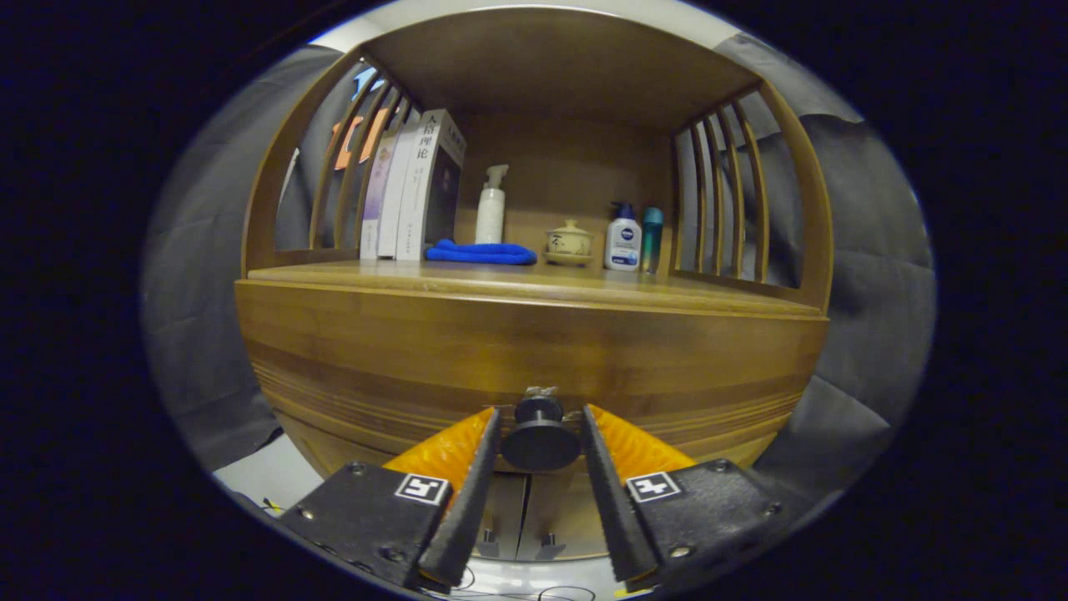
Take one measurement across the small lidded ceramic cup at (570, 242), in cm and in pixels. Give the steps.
True size ≈ 6.8 cm
Endpoints: (547, 241), (591, 244)
Size in pixels = √((591 - 547)² + (244 - 241)²) = 44 px
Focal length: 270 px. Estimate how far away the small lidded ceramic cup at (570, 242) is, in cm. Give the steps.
Depth = focal length · true size / size in pixels = 270 · 6.8 / 44 = 41.7 cm
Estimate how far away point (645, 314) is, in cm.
12.7
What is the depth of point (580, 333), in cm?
12.8
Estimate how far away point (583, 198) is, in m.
0.447
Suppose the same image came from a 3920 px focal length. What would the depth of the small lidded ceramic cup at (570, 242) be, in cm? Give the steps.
Depth = focal length · true size / size in pixels = 3920 · 6.8 / 44 = 605.8 cm
